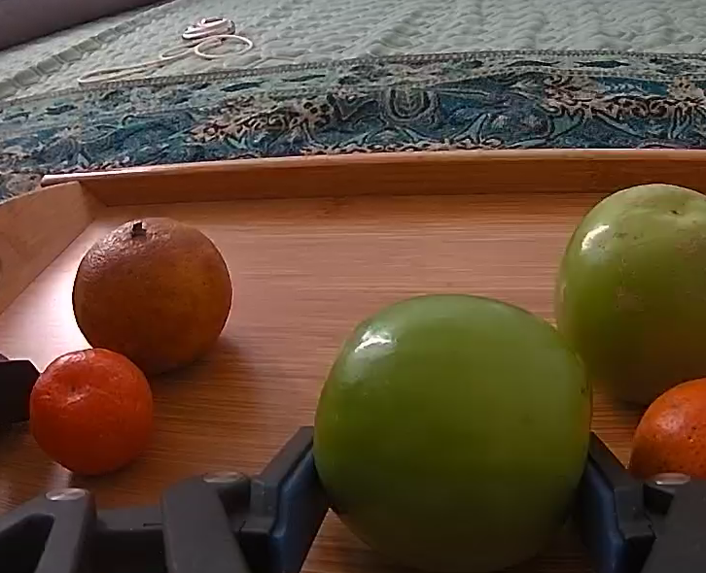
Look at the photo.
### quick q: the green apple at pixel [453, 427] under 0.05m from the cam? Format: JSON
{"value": false}

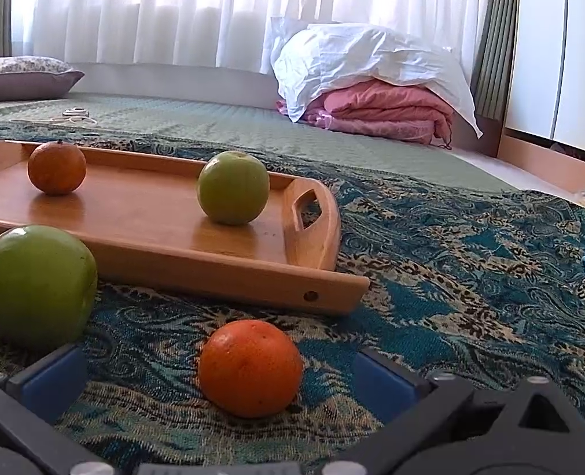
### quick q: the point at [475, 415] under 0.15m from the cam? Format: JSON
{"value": true}

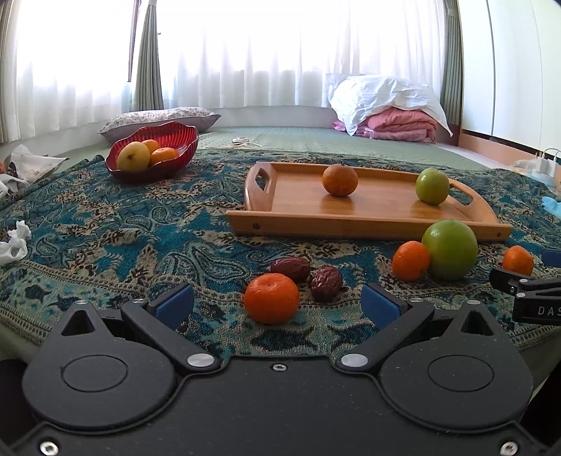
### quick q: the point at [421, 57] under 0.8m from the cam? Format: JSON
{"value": false}

